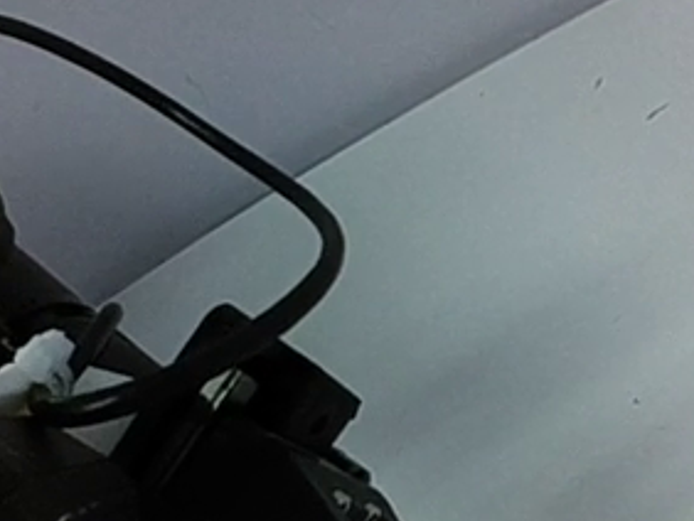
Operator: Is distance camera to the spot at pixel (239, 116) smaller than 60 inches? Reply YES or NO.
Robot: YES
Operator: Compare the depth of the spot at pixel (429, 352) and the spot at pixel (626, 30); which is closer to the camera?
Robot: The spot at pixel (429, 352)
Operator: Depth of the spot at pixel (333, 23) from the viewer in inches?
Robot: 26.3 inches
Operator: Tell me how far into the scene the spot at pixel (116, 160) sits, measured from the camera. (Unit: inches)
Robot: 25.4 inches
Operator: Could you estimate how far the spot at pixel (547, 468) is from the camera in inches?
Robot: 18.0 inches
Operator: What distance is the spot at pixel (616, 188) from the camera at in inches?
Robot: 22.9 inches
